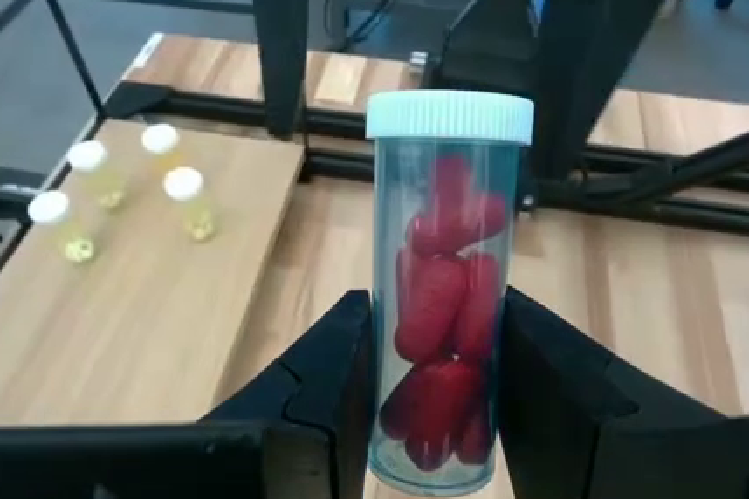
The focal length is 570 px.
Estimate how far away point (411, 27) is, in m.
2.06
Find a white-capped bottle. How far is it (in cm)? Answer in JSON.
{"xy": [48, 210], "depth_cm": 39.2}
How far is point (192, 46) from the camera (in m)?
0.68
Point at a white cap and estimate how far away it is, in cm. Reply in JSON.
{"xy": [437, 114], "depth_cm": 8.4}
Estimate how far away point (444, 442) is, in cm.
8.8
